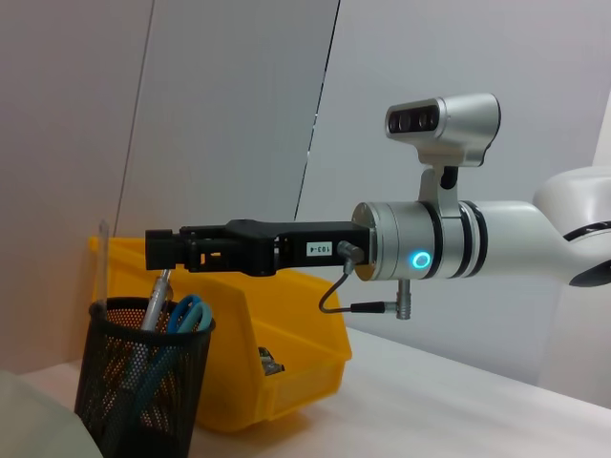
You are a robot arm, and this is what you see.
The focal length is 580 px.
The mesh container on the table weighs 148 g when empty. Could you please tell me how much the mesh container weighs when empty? The mesh container weighs 148 g when empty.
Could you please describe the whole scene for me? A white and silver robot arm with a black gripper and a mounted camera reaches in from the right over a white table. Near the gripper's tip is a black mesh holder containing a silver pen and something with blue handles, with a yellow-orange bin behind it. Plain greyish panels form the background.
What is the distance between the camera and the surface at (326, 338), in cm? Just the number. 54.4
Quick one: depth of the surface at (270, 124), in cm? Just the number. 77.9
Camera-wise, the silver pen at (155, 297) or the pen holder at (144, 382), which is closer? pen holder
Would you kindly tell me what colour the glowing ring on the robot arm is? Light blue
